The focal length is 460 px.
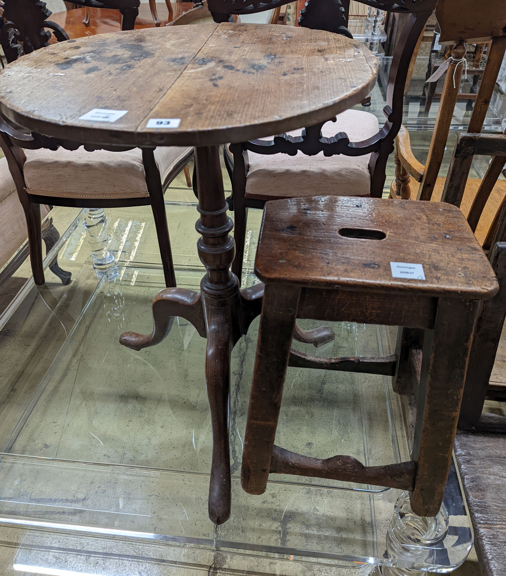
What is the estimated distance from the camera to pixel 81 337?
1.52 meters

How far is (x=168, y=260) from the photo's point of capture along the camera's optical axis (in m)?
1.54

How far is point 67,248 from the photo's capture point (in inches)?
73.2

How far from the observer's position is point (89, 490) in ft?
3.74

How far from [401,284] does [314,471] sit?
44 centimetres

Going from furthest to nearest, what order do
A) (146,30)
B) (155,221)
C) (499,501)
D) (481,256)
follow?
(155,221)
(146,30)
(499,501)
(481,256)

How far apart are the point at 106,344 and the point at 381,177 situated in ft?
3.25

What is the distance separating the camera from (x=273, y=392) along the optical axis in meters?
0.85

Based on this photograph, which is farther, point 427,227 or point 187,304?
point 187,304

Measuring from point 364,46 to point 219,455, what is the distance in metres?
0.99

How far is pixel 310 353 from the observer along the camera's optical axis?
1468 millimetres

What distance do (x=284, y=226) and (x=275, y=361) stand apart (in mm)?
249

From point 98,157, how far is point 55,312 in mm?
587

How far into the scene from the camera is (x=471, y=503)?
101 centimetres

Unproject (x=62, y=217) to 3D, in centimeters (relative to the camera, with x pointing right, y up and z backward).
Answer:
(-86, 32, -210)

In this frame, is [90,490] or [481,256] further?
[90,490]

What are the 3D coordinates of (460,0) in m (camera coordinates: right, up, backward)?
(0.51, 0.71, -1.14)

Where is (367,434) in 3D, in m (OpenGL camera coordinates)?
(0.30, -0.39, -1.23)

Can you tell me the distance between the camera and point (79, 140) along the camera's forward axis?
688 mm

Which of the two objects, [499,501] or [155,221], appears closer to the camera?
[499,501]

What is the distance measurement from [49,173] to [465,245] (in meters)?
1.16

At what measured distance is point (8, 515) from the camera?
111 centimetres

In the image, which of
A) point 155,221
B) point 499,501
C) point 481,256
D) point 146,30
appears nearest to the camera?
point 481,256
